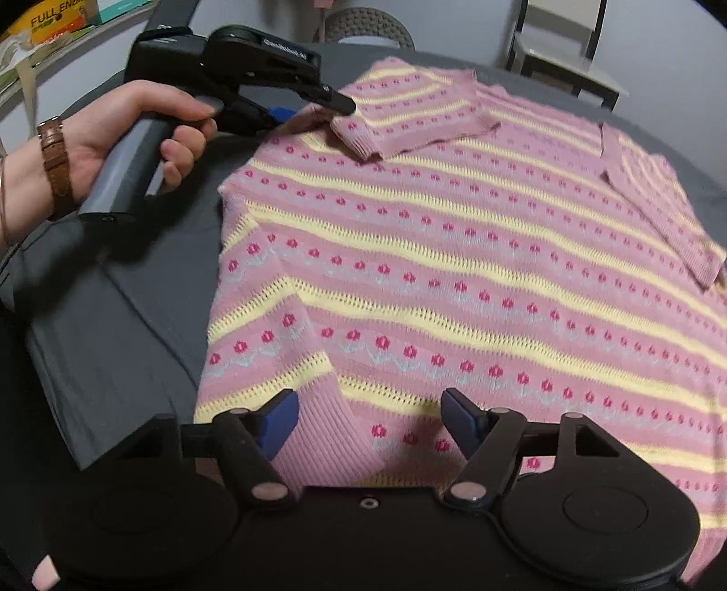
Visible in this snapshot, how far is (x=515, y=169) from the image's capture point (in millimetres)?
259

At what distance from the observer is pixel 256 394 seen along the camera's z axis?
0.505ft

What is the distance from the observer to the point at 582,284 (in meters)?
0.203

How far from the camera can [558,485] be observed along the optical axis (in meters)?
0.054

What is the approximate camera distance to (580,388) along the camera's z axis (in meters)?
0.166

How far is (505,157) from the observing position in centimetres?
26.6

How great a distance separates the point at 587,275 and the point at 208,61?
11.92 inches

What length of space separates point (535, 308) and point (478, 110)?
24.3 centimetres

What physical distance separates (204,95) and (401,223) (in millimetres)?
172

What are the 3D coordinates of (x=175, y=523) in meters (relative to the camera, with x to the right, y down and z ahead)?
(-0.034, 0.036, 0.043)

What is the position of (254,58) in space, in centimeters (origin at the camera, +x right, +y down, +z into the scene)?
(-7.6, -16.8, 16.2)

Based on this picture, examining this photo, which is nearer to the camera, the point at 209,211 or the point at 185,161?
the point at 185,161

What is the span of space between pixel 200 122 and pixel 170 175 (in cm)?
4.3

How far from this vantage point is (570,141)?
0.298 meters

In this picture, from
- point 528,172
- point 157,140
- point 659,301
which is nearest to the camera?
point 157,140

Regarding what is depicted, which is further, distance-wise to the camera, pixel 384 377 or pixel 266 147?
pixel 266 147

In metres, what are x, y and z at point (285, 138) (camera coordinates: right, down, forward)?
(-0.075, -0.157, 0.260)

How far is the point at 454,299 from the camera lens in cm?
19.0

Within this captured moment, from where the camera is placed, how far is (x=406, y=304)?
187 mm

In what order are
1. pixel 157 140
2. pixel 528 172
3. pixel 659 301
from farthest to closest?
1. pixel 528 172
2. pixel 659 301
3. pixel 157 140

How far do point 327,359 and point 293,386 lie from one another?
2.1 centimetres

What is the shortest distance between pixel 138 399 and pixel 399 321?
0.533 feet
